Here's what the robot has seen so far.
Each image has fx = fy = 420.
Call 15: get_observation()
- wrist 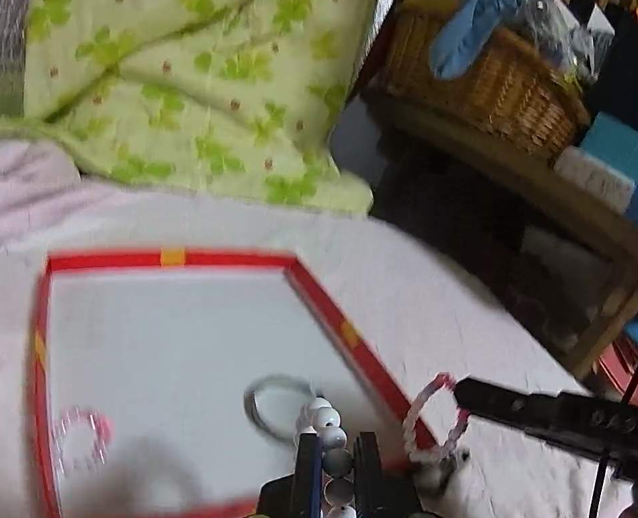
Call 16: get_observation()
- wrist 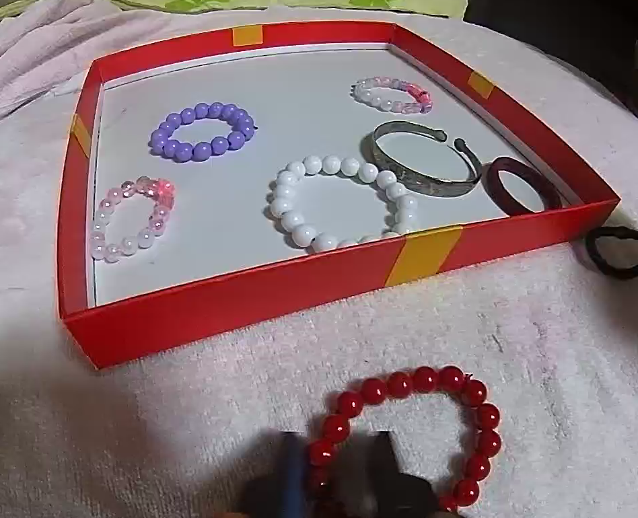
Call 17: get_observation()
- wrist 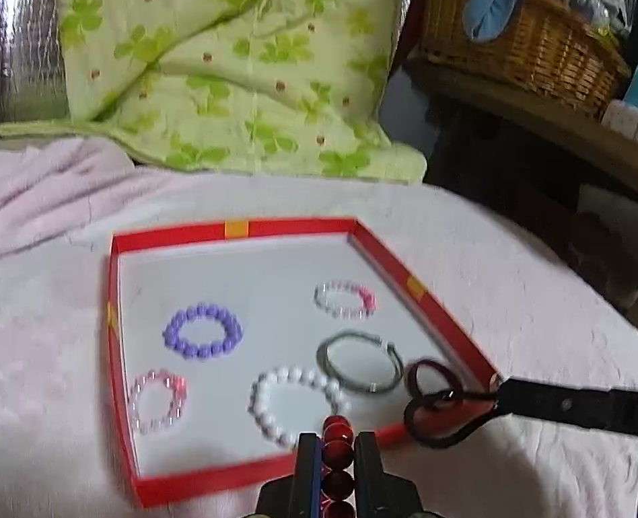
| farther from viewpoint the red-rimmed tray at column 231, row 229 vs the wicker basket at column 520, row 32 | the wicker basket |
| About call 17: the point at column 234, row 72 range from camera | 76.1 cm |
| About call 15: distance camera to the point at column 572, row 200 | 56.0 cm |
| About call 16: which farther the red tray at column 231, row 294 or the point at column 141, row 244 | the point at column 141, row 244 |
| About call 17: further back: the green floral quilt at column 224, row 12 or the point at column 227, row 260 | the green floral quilt at column 224, row 12 |
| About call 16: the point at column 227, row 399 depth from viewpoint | 12.6 cm |
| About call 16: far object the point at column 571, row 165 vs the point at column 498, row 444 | the point at column 571, row 165 |
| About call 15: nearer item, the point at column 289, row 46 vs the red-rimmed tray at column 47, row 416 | the red-rimmed tray at column 47, row 416 |
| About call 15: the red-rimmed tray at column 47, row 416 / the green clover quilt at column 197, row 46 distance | 78.0 cm |
